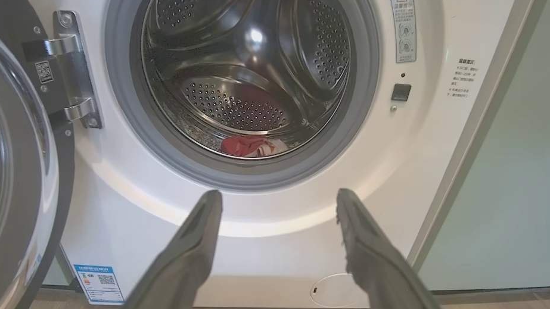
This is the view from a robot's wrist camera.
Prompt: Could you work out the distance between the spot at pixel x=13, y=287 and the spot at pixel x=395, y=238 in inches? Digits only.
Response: 19.2

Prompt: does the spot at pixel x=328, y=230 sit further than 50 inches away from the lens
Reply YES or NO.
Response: NO.

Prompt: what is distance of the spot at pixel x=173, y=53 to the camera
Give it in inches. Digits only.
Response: 14.8

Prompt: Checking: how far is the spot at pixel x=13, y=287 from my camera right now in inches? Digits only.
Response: 8.5

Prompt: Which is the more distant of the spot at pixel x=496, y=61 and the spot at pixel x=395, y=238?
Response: spot at pixel x=395, y=238

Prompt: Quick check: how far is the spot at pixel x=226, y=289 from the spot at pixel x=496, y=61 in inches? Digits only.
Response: 22.0

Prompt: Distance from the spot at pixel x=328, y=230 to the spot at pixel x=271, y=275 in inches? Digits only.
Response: 5.9

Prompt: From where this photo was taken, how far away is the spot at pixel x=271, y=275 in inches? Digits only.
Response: 21.0

